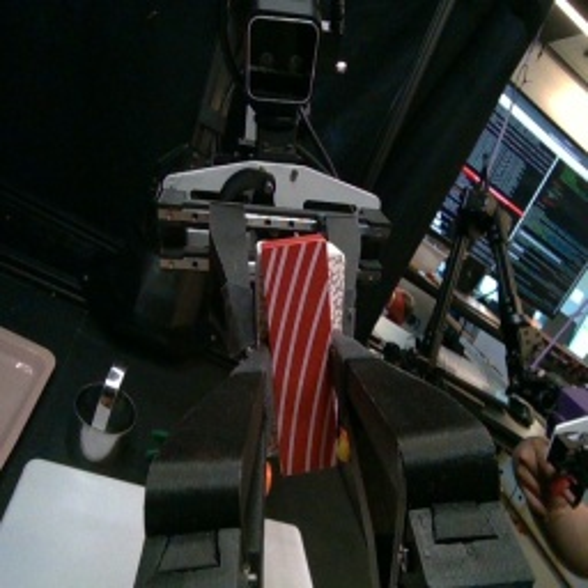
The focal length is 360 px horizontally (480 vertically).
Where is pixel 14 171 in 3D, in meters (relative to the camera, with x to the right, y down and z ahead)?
(-0.438, -0.149, 0.559)

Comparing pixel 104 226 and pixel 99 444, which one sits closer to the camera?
pixel 99 444

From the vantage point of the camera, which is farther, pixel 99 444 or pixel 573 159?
pixel 573 159

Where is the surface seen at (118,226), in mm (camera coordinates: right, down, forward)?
(-301, -92, 612)

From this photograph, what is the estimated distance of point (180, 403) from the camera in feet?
1.49

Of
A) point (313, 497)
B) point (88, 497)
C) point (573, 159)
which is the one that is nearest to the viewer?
point (88, 497)

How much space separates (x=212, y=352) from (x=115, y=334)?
149mm

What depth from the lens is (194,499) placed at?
69 millimetres

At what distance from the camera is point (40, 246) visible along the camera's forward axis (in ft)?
1.71

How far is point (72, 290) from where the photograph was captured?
49.5cm

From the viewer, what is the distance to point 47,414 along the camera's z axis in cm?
33.8

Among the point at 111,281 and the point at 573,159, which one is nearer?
the point at 111,281

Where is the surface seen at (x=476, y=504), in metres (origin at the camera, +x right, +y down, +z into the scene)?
(0.036, 0.031, 0.071)

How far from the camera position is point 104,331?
471 millimetres

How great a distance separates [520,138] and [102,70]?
351.0 cm

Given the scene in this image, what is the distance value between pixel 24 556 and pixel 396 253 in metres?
0.70

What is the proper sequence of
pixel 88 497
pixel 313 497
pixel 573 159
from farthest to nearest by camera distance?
1. pixel 573 159
2. pixel 313 497
3. pixel 88 497

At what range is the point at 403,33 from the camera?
67.3 cm

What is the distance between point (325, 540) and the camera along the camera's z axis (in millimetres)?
425

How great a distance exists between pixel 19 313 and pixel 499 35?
0.88m

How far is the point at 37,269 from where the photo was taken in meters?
0.48

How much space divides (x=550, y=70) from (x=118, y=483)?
399.0cm
